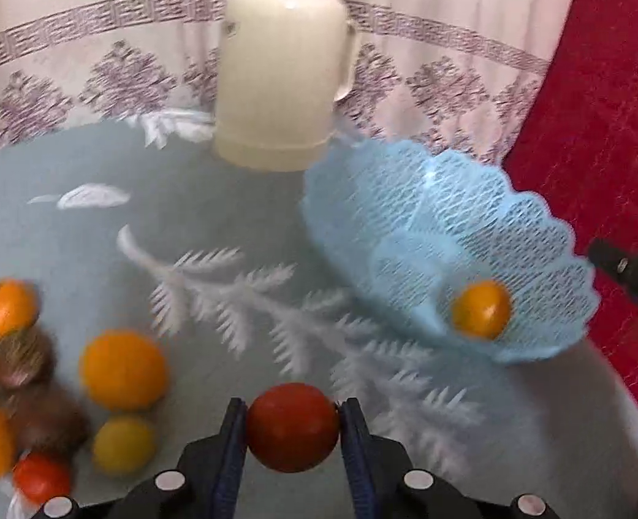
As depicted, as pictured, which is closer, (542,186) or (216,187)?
(216,187)

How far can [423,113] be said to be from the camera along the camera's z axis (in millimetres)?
733

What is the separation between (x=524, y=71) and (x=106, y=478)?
111.8 cm

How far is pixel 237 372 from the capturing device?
185mm

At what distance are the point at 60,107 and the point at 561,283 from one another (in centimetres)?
63.1

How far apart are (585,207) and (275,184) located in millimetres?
878

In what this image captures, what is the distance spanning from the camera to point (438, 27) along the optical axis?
2.023ft

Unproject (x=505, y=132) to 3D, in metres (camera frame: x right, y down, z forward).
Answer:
(0.527, -0.374, 0.934)

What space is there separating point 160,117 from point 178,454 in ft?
1.382

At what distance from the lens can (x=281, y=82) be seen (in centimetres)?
31.7

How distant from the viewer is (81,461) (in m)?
0.130

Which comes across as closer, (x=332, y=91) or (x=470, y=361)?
(x=470, y=361)

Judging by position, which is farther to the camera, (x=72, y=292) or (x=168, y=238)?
(x=168, y=238)

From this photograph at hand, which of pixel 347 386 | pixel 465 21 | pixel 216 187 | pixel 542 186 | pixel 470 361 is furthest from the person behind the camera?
pixel 542 186

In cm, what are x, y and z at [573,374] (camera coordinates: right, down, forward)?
(18.2, 7.2, 21.2)

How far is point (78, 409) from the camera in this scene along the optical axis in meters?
0.137

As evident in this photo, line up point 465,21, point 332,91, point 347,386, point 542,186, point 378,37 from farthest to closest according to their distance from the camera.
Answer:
point 542,186 → point 465,21 → point 378,37 → point 332,91 → point 347,386

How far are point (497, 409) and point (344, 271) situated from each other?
119mm

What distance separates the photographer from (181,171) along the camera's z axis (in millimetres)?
341

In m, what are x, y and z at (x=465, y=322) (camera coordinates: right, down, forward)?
(0.089, 0.035, 0.214)

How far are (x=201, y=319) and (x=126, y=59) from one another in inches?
17.53

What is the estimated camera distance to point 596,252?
18.2cm

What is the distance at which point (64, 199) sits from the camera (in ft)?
0.926
